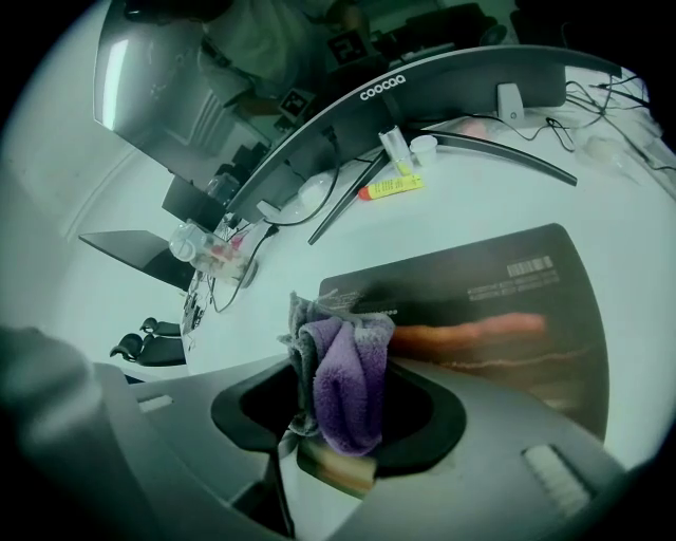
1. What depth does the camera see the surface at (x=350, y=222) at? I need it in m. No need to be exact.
0.21 meters.
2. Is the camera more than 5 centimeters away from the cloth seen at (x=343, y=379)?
Yes
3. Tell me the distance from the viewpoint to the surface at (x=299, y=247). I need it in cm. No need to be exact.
I'd estimate 26 centimeters.
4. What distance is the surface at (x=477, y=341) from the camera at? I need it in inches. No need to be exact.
Maybe 3 inches.
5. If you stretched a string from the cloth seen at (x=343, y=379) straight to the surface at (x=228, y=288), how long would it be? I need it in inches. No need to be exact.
Estimated: 19 inches.
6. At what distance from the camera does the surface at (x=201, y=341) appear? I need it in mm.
435 millimeters or so.
